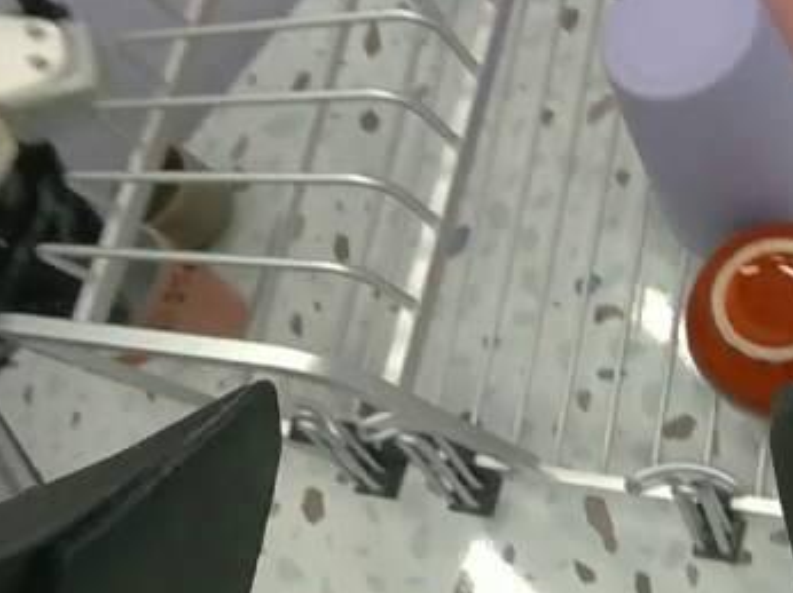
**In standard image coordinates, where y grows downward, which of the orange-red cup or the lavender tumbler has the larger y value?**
the orange-red cup

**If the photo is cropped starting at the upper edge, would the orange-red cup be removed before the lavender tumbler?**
no

